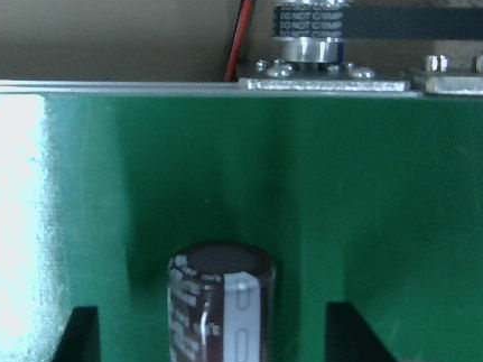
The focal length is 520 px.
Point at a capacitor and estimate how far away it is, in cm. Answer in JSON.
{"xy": [220, 289], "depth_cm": 14.4}
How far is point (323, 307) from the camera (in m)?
0.17
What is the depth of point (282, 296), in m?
0.17
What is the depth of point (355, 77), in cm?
15.4
